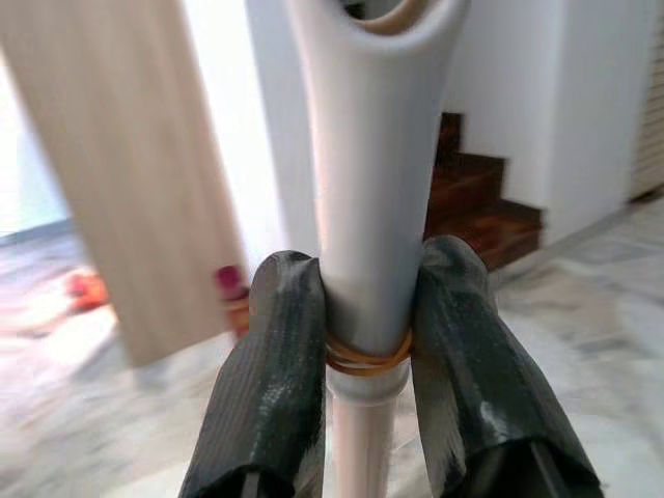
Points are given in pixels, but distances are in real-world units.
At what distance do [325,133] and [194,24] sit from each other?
116.5 cm

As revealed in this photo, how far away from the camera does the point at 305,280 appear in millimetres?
79

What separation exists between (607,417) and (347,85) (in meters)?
1.134

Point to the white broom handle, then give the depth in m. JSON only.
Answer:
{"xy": [368, 208], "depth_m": 0.070}

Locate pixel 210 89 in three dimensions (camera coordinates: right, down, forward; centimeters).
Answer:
(-33.0, -41.1, 110.3)

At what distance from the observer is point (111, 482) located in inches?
36.63

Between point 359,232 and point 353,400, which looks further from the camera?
point 353,400

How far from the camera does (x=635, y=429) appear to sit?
0.906 m

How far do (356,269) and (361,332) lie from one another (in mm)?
15

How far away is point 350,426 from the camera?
0.113 metres

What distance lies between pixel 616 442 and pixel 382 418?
3.401 feet

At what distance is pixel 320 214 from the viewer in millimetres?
78

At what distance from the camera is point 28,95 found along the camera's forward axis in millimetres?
959

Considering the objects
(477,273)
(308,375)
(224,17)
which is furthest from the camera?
(224,17)

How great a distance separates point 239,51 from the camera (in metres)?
0.884

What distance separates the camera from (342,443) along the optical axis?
122 mm

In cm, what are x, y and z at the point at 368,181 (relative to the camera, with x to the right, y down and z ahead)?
(0.5, -1.1, 6.8)
